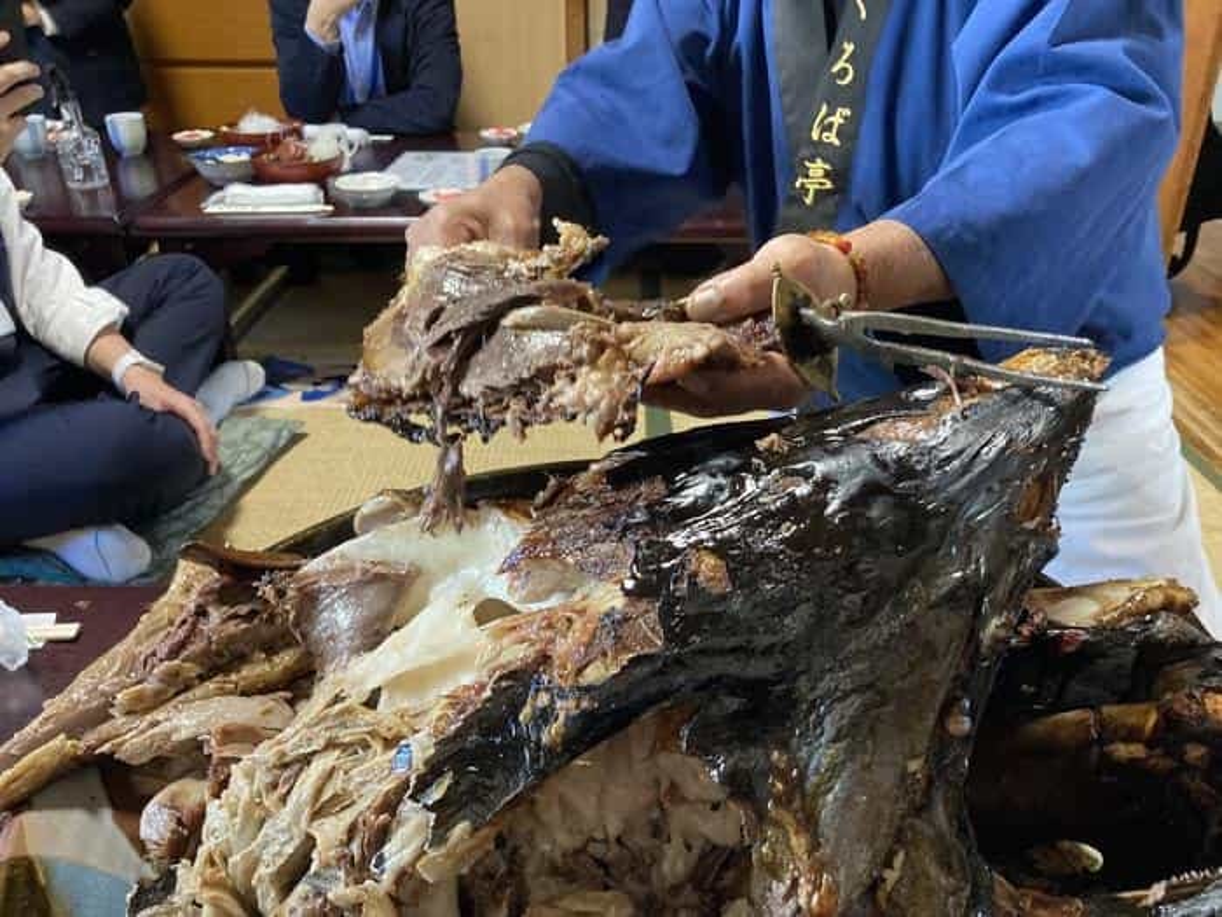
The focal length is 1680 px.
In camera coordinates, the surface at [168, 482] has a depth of 2.4 m.
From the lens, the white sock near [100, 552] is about 2.3 m away.
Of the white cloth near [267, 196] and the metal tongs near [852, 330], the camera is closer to the metal tongs.
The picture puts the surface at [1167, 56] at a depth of 1.6 m.
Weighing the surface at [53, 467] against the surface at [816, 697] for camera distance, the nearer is the surface at [816, 697].
